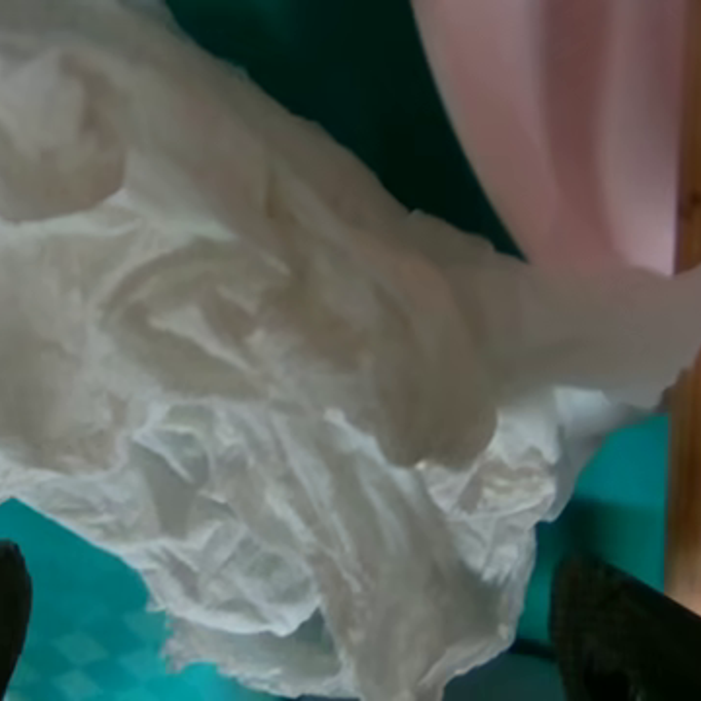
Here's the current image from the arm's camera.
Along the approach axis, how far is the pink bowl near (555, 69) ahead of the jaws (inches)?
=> about 0.3 in
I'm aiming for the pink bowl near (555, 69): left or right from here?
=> right
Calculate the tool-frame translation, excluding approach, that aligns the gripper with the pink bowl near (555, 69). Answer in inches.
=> 1.2 in right, 2.7 in up
